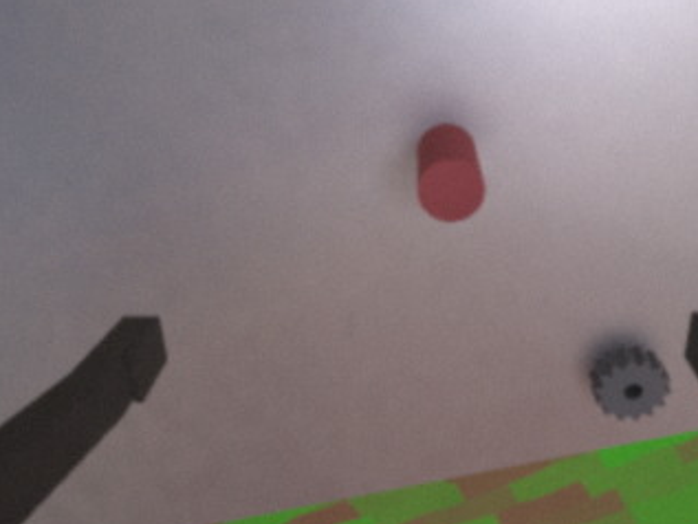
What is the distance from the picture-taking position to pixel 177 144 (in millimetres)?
255

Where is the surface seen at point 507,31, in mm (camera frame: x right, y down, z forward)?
(53, -77, 226)

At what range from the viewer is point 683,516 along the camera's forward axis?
0.324 metres

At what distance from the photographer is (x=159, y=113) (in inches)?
9.83

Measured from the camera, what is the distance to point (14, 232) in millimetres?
277

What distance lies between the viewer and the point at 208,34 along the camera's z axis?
0.235m

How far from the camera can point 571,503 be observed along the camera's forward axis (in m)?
0.325

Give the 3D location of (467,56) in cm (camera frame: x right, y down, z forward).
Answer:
(4.0, -7.0, 23.1)

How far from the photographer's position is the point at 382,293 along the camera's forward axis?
27.8 cm

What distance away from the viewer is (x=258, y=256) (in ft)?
0.899

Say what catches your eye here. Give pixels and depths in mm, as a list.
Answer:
- gear [630,381]: 274 mm
- cylinder [448,172]: 212 mm
